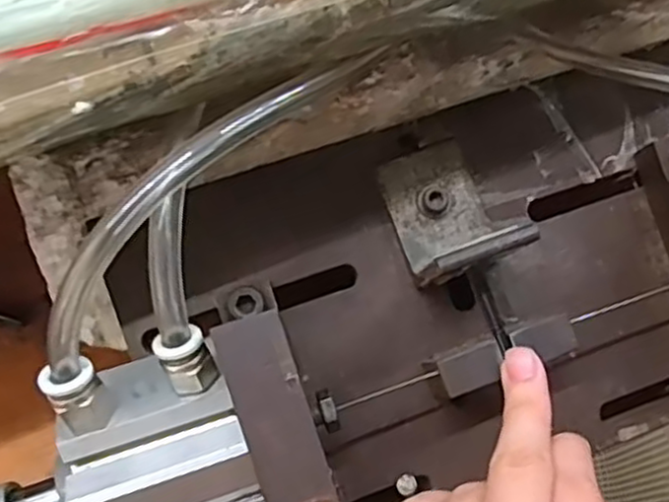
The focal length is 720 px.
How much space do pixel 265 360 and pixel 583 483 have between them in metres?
0.097

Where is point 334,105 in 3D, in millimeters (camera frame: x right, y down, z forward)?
(2, -57, 299)

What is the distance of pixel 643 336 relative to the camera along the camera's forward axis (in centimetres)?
27.5

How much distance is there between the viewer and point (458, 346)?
0.271m

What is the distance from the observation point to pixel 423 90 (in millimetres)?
302

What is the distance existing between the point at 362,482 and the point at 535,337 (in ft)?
0.280

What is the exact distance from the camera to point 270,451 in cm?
19.5

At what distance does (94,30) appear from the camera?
0.625 feet

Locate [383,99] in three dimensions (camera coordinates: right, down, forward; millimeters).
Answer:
(22, -60, 300)

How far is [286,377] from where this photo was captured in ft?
0.648

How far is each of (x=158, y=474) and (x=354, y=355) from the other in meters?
0.094

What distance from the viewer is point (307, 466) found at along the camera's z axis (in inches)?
7.65

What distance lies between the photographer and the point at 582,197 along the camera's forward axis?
0.929ft

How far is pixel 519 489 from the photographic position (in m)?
0.187

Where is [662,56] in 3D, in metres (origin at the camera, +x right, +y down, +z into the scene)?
(0.136, -0.078, 0.292)
